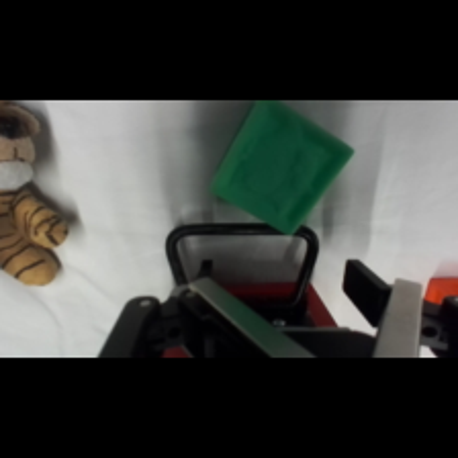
What depth would a depth sensor at the camera report for the small tiger toy seen at (29, 232)? A rough figure will do. -> 16 cm
Judging by the image, how wide do you think the green block seen at (281, 162) is? A rough figure will do. -> 6 cm
